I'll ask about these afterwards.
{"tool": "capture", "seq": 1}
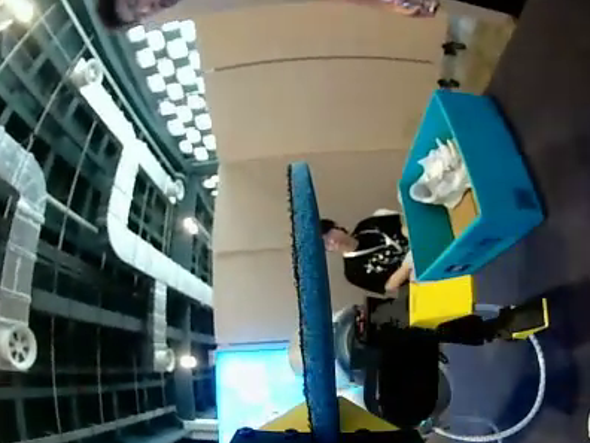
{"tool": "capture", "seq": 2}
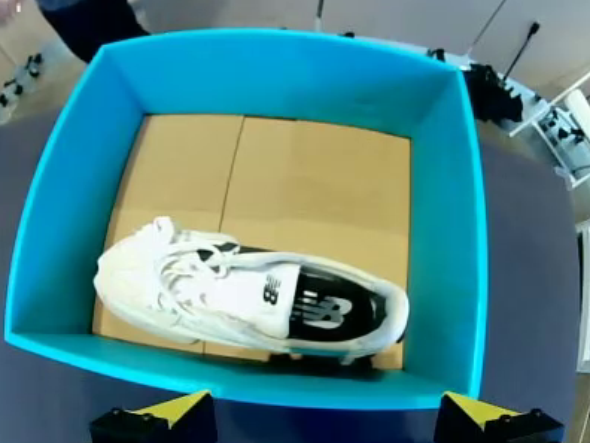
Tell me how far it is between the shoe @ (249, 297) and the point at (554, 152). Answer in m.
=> 1.89 meters.
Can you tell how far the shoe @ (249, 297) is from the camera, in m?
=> 0.22 meters.
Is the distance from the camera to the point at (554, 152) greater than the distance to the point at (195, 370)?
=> Yes.
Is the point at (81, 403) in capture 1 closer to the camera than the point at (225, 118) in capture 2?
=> No.
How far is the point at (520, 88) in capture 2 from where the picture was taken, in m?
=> 1.47 meters.
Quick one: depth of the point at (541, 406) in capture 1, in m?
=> 0.36 meters.
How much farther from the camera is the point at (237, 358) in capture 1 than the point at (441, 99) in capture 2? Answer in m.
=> 1.49 meters.
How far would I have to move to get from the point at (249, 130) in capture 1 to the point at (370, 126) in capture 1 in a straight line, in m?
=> 0.93 meters.
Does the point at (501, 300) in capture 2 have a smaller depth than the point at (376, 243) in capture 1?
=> Yes.
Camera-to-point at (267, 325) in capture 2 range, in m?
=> 0.20 meters.
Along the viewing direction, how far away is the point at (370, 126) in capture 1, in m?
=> 2.38 meters.
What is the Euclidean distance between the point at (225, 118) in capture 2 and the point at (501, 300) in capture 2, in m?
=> 0.42 meters.
